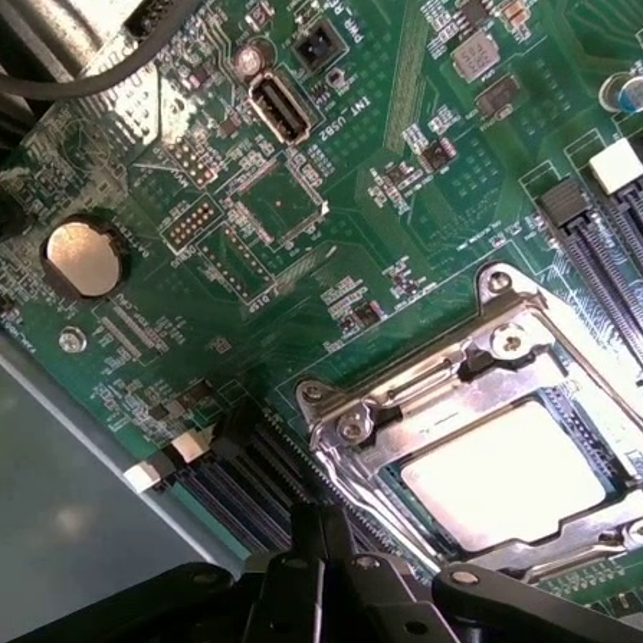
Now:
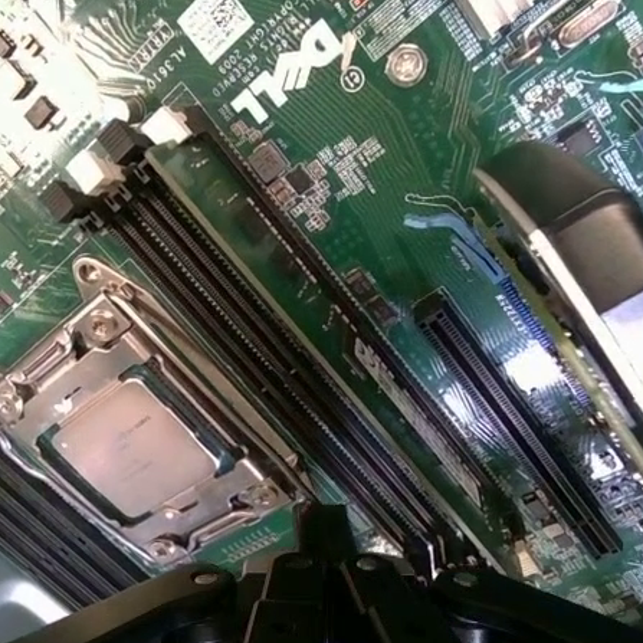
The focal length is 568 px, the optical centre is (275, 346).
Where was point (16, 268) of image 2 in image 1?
[401, 275]
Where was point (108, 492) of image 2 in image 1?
[452, 525]
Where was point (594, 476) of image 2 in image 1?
out of view
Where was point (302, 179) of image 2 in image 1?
out of view
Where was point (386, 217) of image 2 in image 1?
out of view
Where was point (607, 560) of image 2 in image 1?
out of view
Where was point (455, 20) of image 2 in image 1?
out of view
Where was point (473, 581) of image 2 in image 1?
on the gripper
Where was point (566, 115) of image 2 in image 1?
out of view
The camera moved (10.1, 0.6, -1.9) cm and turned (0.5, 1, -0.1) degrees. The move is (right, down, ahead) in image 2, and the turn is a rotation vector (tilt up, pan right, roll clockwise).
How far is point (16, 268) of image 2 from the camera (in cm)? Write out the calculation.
Match in image 1: (401, 275)
Lens distortion: small
Corrected for the turn = (401, 275) rotated by (-0.5, -1, 0.1) degrees = (391, 280)
Disparity in x = 391 - 16 = 375 px
Pixels from centre = 391 - 275 = 116 px
Depth = (focal length × move right - pixels from centre × move ahead) / disparity = (568 × 10.1 - 116 × (-1.9)) / 375 = (5736.8 - (-220.4)) / 375 = 5957.2 / 375 = 15.9 cm
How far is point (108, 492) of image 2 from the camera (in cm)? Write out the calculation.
Match in image 1: (452, 525)
Lens distortion: small
Corrected for the turn = (452, 525) rotated by (-0.5, -1, 0.1) degrees = (441, 530)
Disparity in x = 441 - 108 = 333 px
Pixels from centre = 441 - 275 = 166 px
Depth = (focal length × move right - pixels from centre × move ahead) / disparity = (568 × 10.1 - 166 × (-1.9)) / 333 = (5736.8 - (-315.4)) / 333 = 6052.2 / 333 = 18.2 cm
